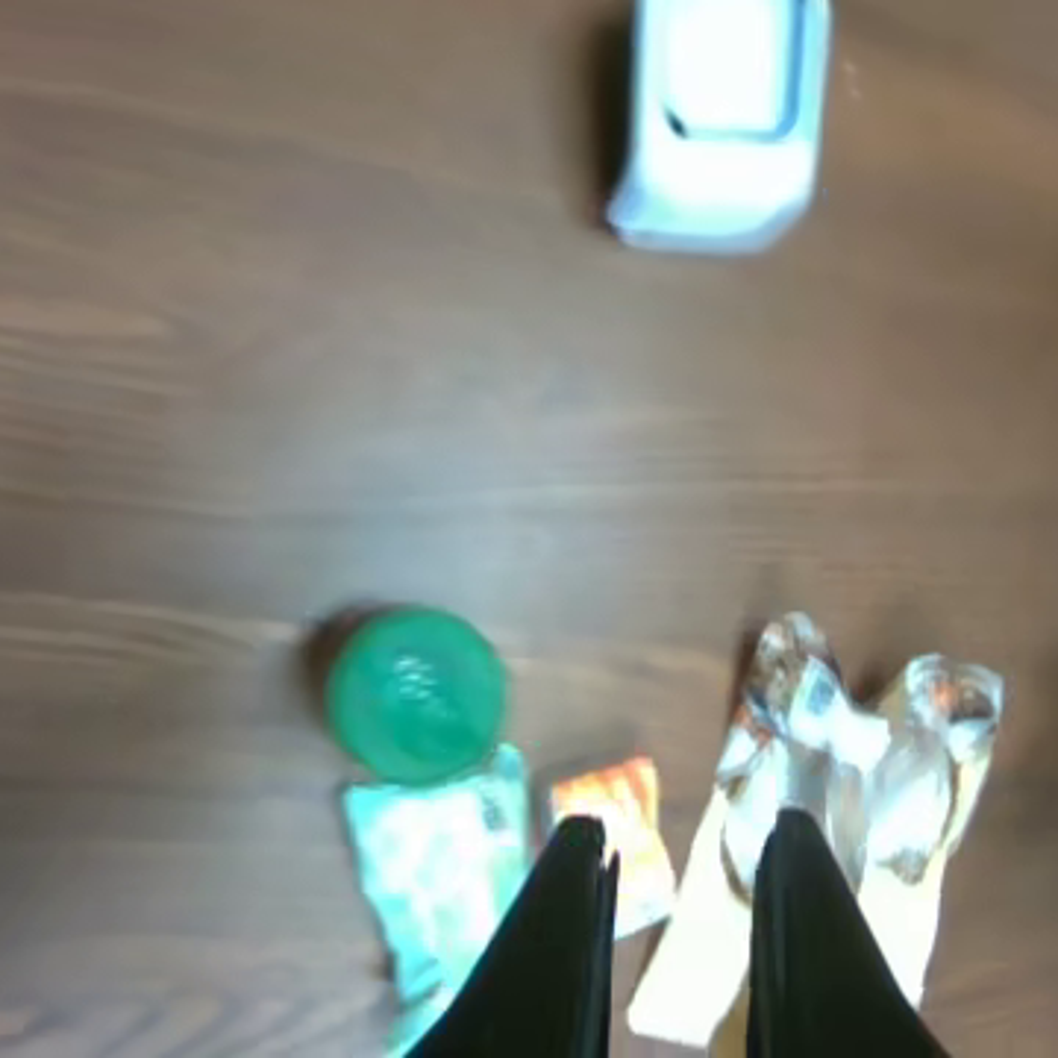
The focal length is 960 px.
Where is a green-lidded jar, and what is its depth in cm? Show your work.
Location: (415, 674)
Opposite edges: (324, 696), (504, 696)
Apparent size = 504 - 324 = 180 px
True size ≈ 6.5 cm
Distance = focal length × true size / apparent size = 960 × 6.5 / 180 = 34.7 cm
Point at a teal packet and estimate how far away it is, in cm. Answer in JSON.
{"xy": [442, 836], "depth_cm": 41.1}
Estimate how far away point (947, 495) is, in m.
0.56
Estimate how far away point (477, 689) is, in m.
0.36
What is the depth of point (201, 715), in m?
0.40
